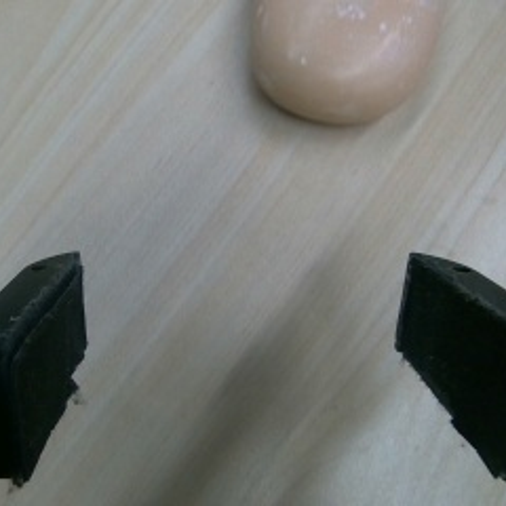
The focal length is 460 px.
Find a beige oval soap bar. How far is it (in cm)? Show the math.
Location: (340, 49)
Edge pixels: (251, 62), (429, 62)
Apparent size = 429 − 251 = 178 px
Real size ≈ 5.3 cm
Depth = focal length × real size / apparent size = 460 × 5.3 / 178 = 13.7 cm
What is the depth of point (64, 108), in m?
0.157
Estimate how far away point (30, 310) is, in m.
0.074
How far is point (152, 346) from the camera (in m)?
0.137
